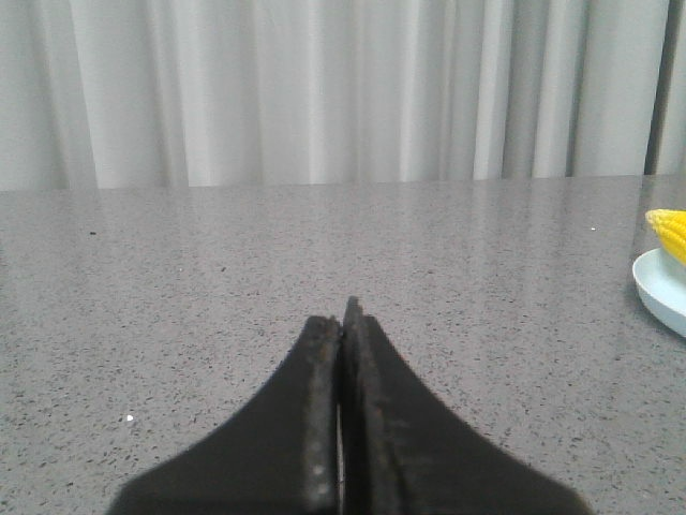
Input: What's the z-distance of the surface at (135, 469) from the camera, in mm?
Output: I'd estimate 233 mm.
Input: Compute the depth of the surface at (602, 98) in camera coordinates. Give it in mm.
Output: Roughly 751 mm from the viewpoint.
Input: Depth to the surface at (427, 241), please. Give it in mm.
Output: It's about 507 mm away.
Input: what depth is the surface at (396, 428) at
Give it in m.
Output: Roughly 0.07 m.
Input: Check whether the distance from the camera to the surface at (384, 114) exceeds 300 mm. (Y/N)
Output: Y
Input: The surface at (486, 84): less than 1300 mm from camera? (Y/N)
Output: Y
